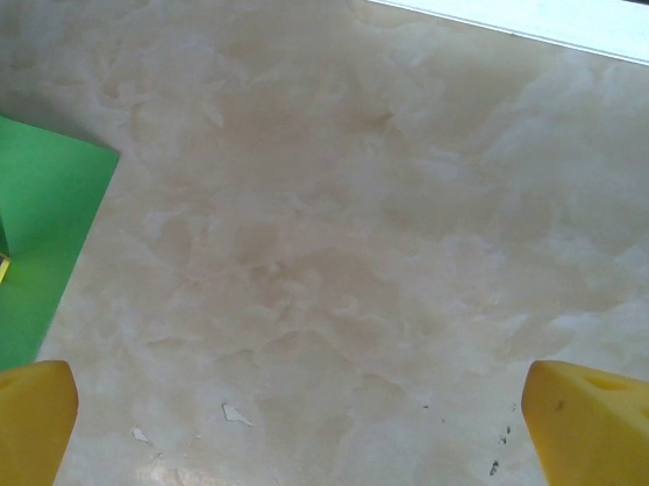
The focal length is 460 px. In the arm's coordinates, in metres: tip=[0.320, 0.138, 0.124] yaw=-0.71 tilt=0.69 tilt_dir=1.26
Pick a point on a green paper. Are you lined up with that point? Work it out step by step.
Green paper: at (16, 186)
Where the gripper would land if lowered vertically: (377, 335)
Error right in the picture ≈ -0.211 m
Error up in the picture ≈ 0.081 m
Picture right, in the arm's axes = (cos(yaw), sin(yaw)) = (cos(-0.71), sin(-0.71)) = (0.758, -0.652)
Picture up, in the arm's axes = (-sin(yaw), cos(yaw)) = (0.652, 0.758)
Move = error right × picture right + error up × picture up = -0.211 × (0.758, -0.652) + 0.081 × (0.652, 0.758) = (-0.107, 0.199) m
Goal = tip + move = (0.320, 0.138) + (-0.107, 0.199) = (0.213, 0.337) m
Distance to move = √((-0.107)² + 0.199²) = 0.226 m
Lined up (within 0.02 m)? 0.226 ≥ 0.02, so no
